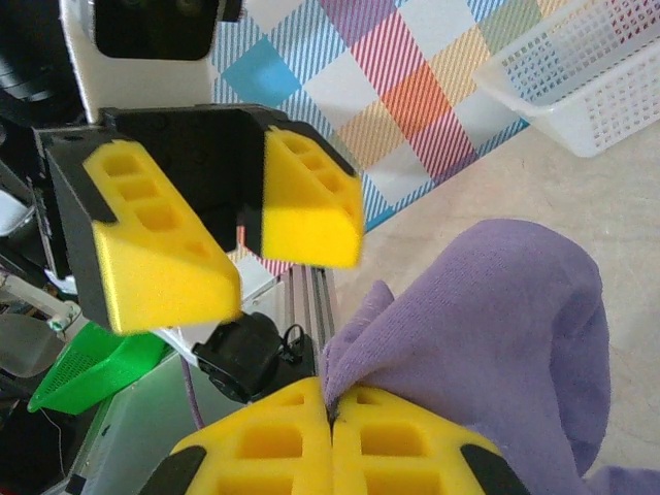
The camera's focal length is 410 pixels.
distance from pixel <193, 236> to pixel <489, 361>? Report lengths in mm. ~83 millimetres
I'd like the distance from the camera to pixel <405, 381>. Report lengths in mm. ~87 millimetres
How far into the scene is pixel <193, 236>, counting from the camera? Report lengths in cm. ~10.7 centimetres
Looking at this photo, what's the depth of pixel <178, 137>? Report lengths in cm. ~15.7 centimetres
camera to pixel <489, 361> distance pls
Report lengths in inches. ~4.0 inches
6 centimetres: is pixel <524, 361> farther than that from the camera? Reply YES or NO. YES
